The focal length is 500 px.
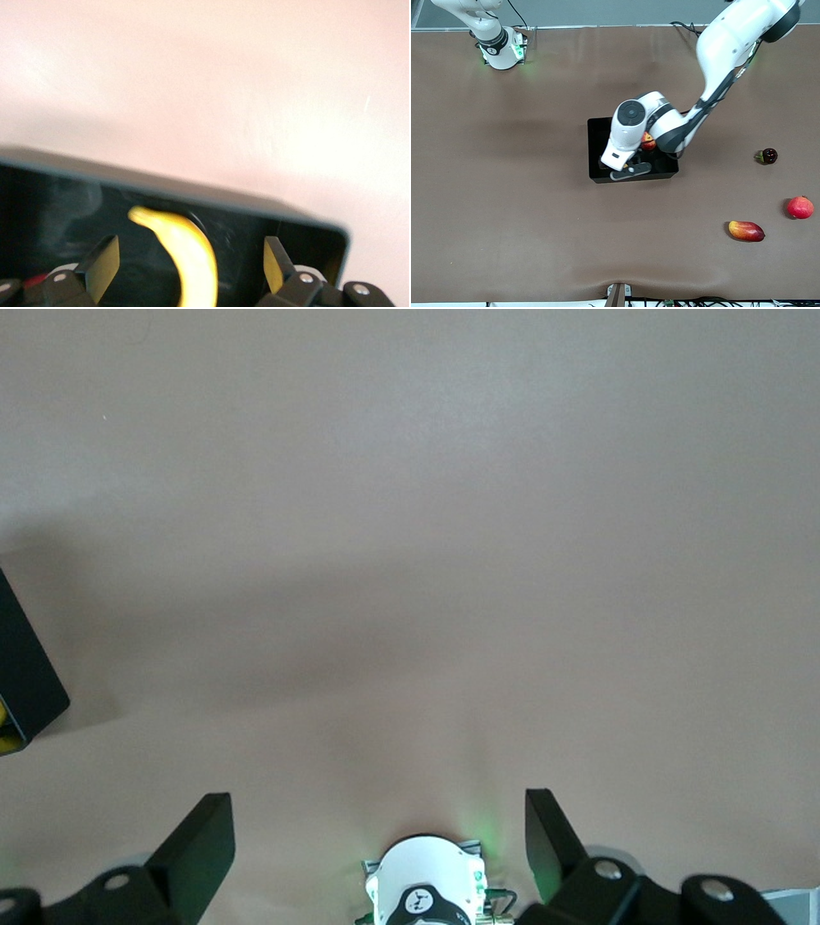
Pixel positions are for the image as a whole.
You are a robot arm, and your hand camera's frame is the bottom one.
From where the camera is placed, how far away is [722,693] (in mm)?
690

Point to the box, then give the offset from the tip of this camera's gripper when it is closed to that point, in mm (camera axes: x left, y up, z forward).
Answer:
(26,674), offset (478, -11, 456)

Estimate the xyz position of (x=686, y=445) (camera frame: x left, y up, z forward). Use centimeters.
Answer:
(-33.3, 21.1, 59.9)

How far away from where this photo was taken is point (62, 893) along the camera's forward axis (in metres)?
0.768

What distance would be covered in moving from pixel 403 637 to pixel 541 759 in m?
0.273

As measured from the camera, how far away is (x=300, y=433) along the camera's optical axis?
591 millimetres

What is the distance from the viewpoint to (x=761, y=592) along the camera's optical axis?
25.62 inches

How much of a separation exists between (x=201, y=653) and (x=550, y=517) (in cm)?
49.0

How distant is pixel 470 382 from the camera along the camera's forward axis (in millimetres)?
578

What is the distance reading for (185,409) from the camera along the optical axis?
58.3 cm

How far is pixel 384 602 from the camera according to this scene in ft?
2.128

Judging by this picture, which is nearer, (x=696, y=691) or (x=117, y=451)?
(x=117, y=451)

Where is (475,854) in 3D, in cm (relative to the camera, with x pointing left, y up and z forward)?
(-9.6, -35.9, 75.5)

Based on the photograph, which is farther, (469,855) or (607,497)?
(469,855)

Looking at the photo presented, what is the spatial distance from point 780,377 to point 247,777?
859 millimetres

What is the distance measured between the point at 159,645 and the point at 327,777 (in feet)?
0.971

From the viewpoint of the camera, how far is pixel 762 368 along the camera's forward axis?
577 millimetres
